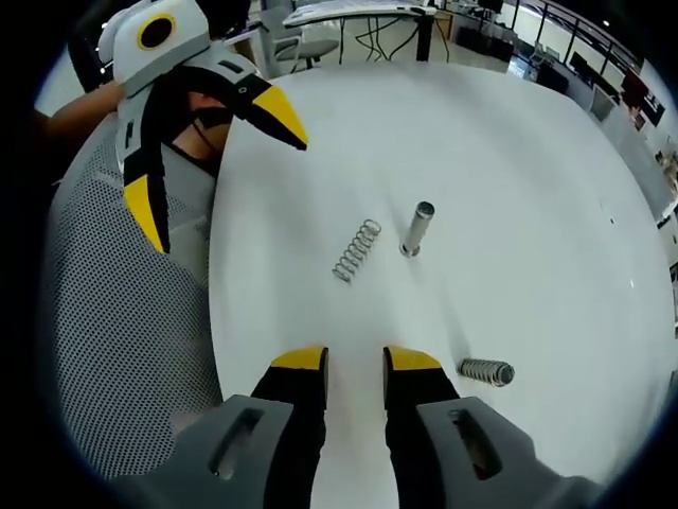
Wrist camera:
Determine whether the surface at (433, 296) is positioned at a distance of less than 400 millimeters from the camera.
yes

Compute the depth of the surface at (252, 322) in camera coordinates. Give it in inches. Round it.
The camera is 6 inches from the surface at (252, 322).

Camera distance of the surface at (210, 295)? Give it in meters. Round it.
The camera is 0.18 meters from the surface at (210, 295).

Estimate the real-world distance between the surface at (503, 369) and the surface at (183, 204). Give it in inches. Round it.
They're about 12 inches apart.

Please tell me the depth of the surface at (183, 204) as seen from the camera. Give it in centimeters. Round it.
19 centimeters.

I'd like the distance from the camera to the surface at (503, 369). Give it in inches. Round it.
Somewhere near 3 inches.

